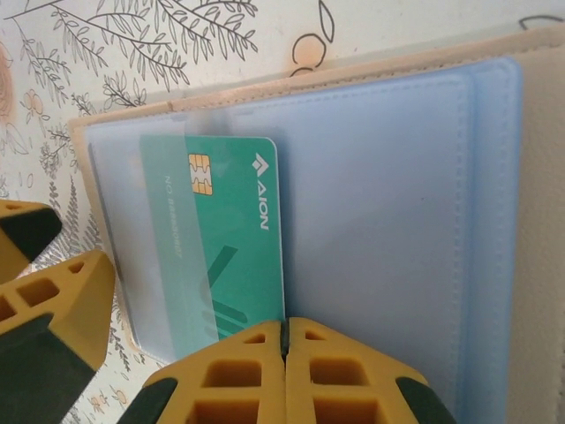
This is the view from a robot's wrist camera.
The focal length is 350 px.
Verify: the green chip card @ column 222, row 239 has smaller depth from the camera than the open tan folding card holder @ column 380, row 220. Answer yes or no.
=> No
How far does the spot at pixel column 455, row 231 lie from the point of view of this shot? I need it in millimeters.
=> Around 69 millimeters
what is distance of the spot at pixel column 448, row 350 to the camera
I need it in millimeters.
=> Around 77 millimeters
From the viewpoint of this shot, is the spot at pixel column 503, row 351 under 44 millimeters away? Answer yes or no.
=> No
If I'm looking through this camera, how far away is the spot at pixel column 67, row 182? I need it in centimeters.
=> Around 17.0 centimeters
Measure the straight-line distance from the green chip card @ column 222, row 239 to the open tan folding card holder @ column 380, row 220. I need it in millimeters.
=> Around 48 millimeters
